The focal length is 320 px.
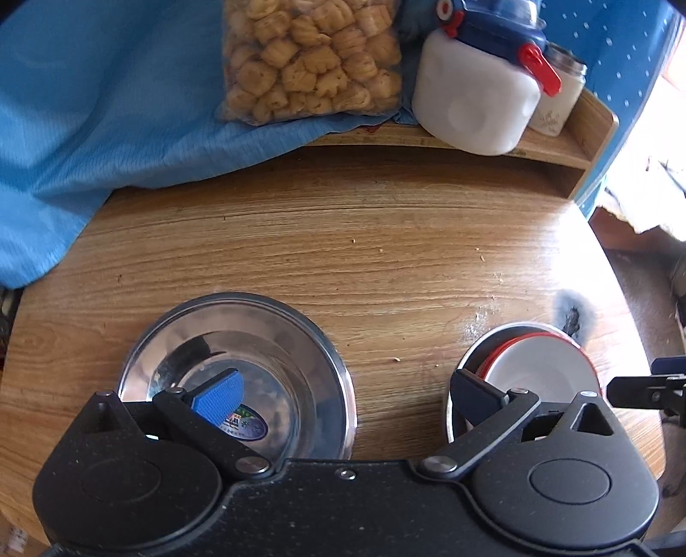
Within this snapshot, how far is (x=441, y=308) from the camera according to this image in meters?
0.256

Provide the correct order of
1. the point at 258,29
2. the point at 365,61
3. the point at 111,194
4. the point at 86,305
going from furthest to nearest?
the point at 111,194 → the point at 86,305 → the point at 365,61 → the point at 258,29

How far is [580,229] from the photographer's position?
0.315 metres

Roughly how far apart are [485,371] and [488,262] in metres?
0.152

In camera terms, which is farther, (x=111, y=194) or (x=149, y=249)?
(x=111, y=194)

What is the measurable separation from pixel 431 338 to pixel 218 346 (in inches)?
6.31

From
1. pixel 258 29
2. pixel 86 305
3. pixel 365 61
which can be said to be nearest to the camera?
pixel 258 29

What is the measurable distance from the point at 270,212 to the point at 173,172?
0.351ft

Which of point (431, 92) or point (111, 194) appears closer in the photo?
point (431, 92)

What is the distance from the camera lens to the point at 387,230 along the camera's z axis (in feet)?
0.965

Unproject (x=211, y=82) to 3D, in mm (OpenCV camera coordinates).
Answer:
(-138, -216, 254)

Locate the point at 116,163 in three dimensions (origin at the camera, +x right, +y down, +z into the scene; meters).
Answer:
(-0.231, -0.132, 0.241)

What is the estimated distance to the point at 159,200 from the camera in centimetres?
30.5

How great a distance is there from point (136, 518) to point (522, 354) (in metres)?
0.186

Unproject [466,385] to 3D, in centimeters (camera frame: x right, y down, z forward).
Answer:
(4.9, 3.7, 12.0)

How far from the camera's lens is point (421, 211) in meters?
0.309

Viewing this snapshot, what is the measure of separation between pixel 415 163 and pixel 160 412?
35.5cm

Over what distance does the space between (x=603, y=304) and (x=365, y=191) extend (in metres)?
0.287

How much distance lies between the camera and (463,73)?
0.192 meters

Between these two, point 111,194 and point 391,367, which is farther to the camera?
point 111,194

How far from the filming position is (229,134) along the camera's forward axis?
252mm

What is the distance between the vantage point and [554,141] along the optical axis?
29.2cm

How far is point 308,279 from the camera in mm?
264
